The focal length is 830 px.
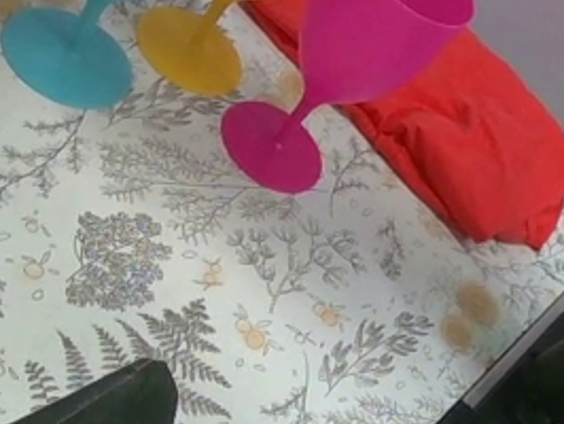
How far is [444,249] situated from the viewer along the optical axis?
607 mm

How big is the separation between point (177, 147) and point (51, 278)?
129mm

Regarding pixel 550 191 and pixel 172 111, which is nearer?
pixel 172 111

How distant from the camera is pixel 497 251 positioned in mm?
638

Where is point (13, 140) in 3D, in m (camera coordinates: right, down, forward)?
(-0.140, -0.037, 0.476)

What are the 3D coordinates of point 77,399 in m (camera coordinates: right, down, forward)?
(-0.030, 0.028, 0.129)

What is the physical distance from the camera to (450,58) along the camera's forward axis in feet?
2.32

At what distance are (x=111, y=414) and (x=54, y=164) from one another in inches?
14.54

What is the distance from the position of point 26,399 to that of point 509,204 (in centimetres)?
38.8

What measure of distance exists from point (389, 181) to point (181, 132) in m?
0.16

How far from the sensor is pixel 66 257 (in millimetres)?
450

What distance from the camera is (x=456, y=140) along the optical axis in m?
0.63

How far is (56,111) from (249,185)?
0.12 metres

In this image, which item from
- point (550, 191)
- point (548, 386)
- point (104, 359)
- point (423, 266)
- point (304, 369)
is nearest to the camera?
point (104, 359)

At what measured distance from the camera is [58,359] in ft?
1.36

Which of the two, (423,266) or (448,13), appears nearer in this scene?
(448,13)

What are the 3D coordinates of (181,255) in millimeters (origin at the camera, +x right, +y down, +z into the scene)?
(-56, 25, 487)

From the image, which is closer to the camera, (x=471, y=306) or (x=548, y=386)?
(x=548, y=386)

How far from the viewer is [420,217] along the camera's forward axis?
24.14 inches

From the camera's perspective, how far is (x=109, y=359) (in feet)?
1.40

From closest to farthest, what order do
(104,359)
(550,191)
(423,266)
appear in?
(104,359) < (423,266) < (550,191)

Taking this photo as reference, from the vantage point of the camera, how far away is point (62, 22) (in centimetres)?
53.7

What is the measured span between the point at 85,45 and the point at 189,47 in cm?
7.7
